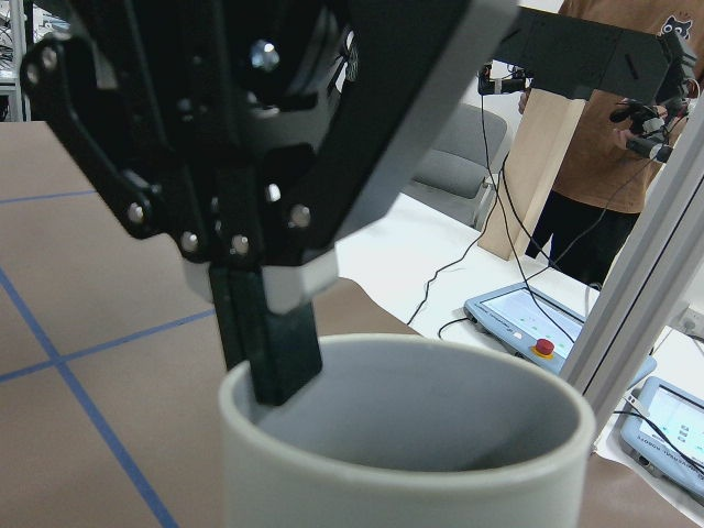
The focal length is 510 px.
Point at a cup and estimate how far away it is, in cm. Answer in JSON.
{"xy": [414, 431], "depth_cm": 17.0}
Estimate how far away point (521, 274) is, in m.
1.188
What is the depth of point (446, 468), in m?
0.167
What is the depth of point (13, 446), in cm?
43.3
